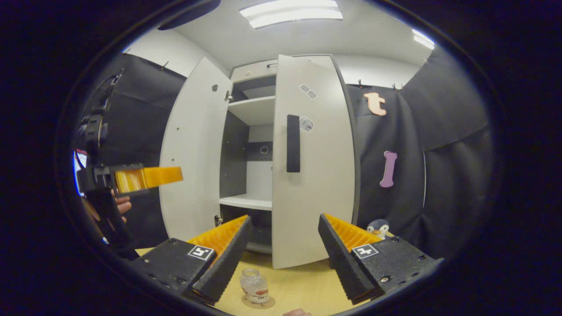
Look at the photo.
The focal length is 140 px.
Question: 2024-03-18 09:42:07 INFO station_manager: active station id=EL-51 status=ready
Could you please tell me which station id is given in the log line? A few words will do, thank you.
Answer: Station id EL-51

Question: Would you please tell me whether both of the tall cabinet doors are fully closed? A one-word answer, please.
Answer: No

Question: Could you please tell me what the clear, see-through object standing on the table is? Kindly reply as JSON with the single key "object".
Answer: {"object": "jar"}

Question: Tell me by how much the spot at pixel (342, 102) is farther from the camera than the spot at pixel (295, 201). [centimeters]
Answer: 6.9 cm

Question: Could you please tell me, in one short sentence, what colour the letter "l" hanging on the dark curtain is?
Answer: The letter "l" is purple.

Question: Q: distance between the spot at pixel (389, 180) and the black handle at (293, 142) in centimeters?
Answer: 92.5 cm

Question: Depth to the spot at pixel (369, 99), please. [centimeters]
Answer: 92.8 cm

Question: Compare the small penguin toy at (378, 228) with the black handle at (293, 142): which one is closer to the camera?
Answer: the black handle

